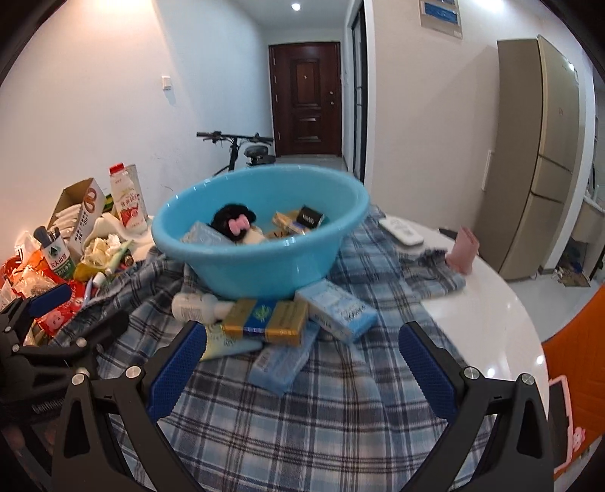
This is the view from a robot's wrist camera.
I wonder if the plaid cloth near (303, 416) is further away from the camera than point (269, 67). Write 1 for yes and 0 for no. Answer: 0
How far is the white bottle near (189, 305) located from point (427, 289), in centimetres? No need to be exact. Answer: They're about 32 cm apart.
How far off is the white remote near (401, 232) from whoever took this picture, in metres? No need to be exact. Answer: It's roughly 0.42 m from the lens.
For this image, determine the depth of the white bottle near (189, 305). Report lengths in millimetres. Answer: The depth is 256 mm.
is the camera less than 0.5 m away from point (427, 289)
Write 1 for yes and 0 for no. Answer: 1
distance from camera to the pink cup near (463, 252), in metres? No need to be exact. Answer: Depth: 0.32 m.
